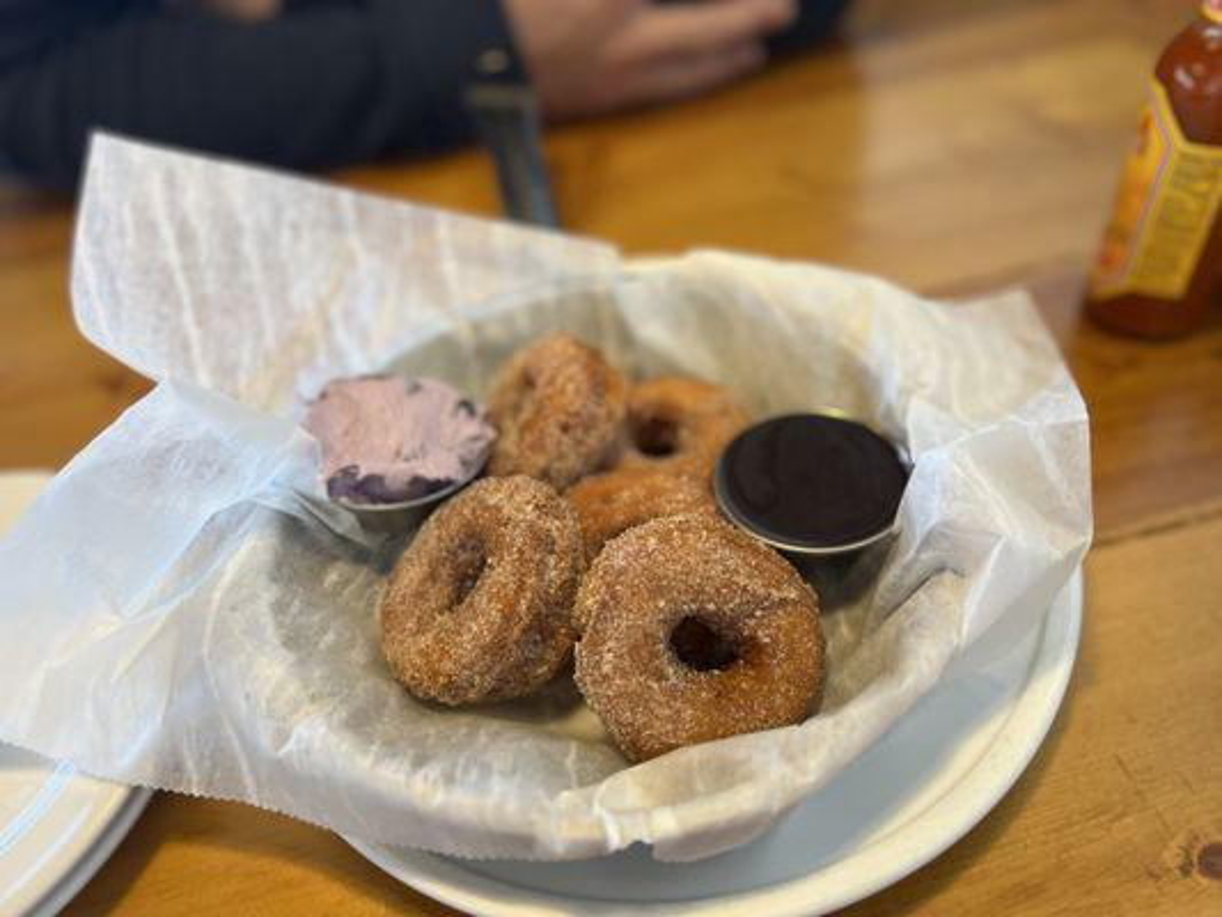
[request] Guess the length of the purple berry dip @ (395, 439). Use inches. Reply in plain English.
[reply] Best guess, 2.4 in.
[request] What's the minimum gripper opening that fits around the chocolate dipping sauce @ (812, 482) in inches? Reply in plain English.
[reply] Approximately 2.3 in.
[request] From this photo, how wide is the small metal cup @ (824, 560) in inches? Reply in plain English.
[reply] About 2.3 in across.
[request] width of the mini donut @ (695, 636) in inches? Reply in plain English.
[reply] It's about 2.7 in across.
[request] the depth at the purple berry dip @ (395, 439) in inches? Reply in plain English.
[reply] Estimated at 20.9 in.
